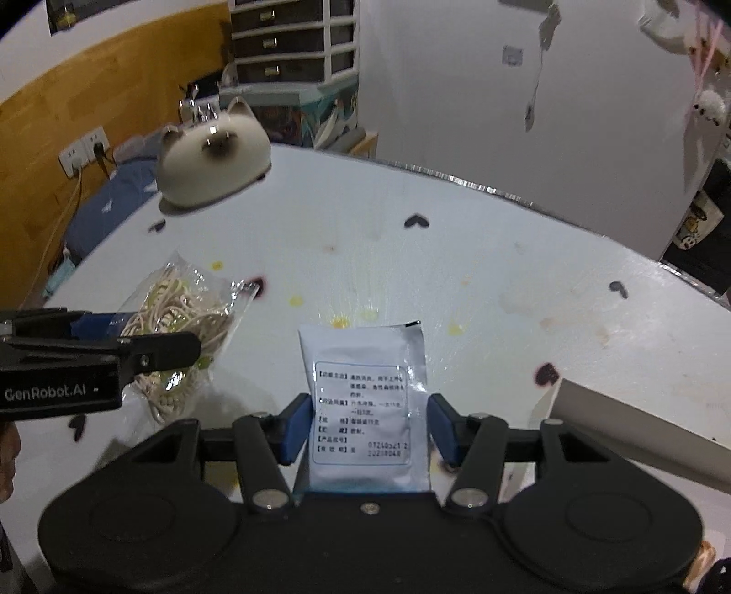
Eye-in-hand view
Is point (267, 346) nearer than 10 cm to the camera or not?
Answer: no
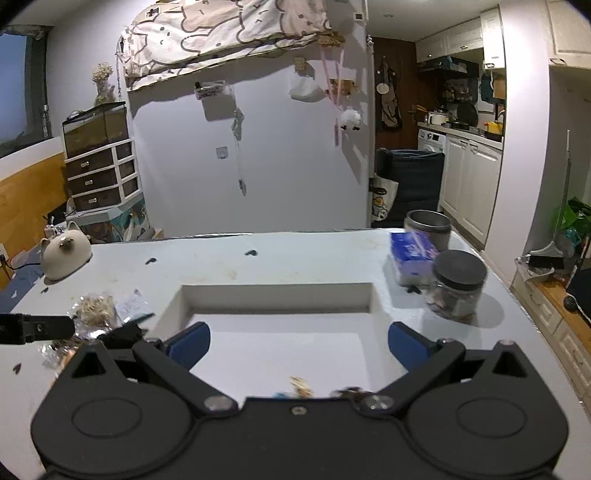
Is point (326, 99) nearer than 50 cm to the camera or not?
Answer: no
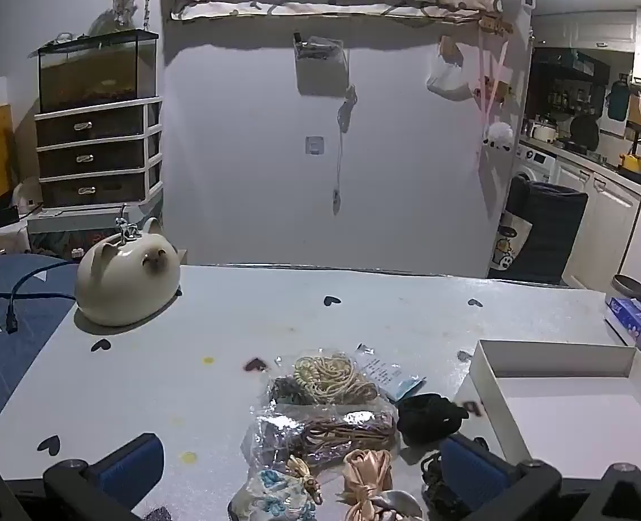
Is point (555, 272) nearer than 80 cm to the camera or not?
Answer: no
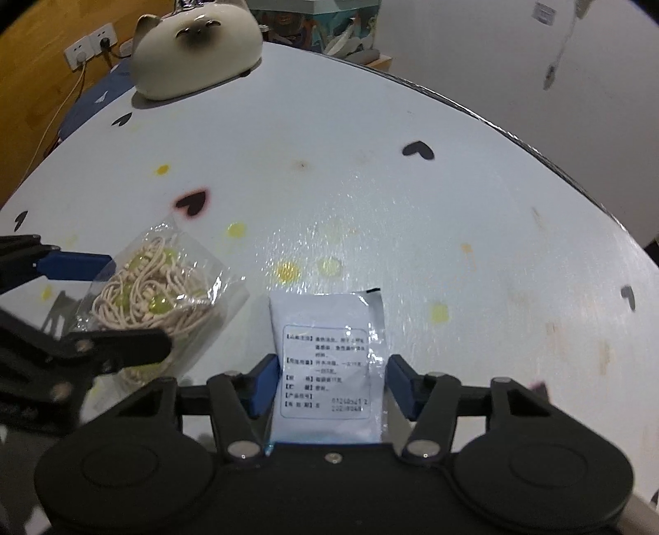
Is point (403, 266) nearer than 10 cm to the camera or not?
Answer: no
